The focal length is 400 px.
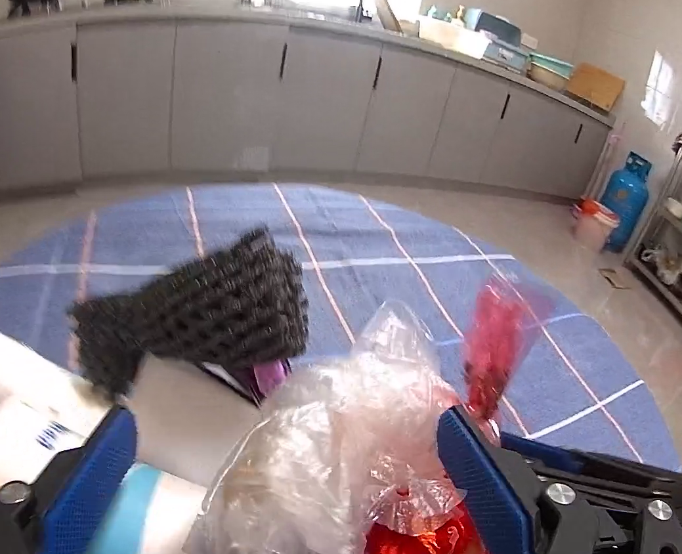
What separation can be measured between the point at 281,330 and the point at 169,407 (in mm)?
65

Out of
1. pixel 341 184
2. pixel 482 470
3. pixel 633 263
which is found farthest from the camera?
pixel 633 263

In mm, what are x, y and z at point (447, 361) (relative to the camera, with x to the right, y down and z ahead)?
(77, 59, 277)

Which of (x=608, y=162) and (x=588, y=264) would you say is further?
(x=608, y=162)

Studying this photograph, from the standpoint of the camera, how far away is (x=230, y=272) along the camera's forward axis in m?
0.137

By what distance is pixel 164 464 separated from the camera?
14.4cm

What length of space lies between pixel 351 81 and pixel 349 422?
5.797 feet

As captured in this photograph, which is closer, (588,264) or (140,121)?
(140,121)

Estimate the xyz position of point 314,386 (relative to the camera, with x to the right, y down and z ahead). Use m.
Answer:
(-0.007, 0.029, 0.106)

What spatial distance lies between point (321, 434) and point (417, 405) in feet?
0.102

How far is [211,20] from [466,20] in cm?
158.1

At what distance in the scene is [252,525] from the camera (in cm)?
8.0

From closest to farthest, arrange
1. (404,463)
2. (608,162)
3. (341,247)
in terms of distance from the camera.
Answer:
(404,463)
(341,247)
(608,162)

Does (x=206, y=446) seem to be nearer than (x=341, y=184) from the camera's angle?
Yes

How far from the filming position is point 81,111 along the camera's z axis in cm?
123.9

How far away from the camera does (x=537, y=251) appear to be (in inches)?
76.52

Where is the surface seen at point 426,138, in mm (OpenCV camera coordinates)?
(450, -706, 1969)

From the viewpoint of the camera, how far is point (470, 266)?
381 mm

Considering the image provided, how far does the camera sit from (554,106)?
7.028 feet

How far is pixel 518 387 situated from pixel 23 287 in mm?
367

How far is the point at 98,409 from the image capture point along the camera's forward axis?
158 mm

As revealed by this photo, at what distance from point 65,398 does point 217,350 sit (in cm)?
9.3

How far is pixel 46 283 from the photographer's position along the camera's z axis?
0.760 feet
